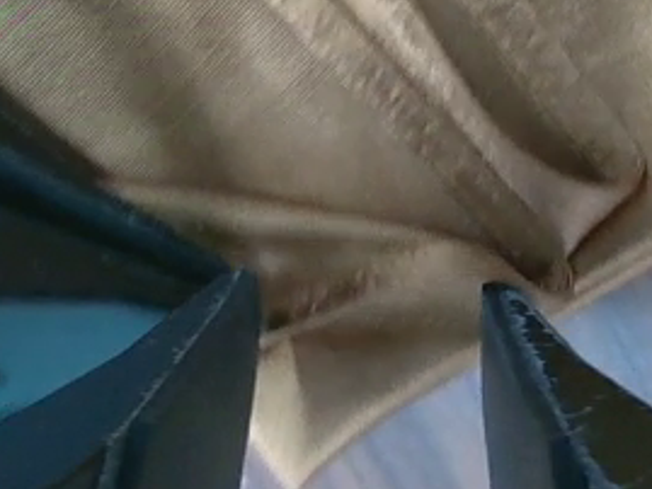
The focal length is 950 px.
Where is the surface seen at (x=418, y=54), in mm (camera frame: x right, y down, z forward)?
(14, -28, 138)

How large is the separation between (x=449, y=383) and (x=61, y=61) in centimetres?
8.8

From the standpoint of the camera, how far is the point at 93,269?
0.139 meters

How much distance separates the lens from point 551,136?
140mm

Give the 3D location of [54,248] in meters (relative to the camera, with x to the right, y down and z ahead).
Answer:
(-0.037, 0.000, 0.136)

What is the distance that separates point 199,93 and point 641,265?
0.253ft

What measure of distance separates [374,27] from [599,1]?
0.033 metres

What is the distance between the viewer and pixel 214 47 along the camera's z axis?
0.154 meters

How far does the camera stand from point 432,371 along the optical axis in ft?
0.533

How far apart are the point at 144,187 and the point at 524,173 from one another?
0.219 ft

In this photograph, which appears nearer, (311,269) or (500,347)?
(500,347)

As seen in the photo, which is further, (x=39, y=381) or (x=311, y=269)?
(x=311, y=269)

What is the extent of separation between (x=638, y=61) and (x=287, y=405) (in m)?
0.085

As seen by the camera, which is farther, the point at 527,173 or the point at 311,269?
the point at 311,269

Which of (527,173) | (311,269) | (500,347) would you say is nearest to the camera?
(500,347)

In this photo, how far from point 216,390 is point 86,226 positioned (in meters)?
0.044

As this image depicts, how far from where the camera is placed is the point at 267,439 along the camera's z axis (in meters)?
0.178

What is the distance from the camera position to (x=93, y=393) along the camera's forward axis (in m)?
0.101

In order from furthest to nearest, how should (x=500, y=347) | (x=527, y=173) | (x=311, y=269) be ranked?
(x=311, y=269)
(x=527, y=173)
(x=500, y=347)

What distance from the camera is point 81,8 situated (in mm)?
158

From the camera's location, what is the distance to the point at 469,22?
0.135 metres

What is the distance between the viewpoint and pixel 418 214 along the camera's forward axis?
6.03 inches

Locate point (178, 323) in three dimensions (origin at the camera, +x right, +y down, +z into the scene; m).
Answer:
(-0.018, 0.010, 0.123)
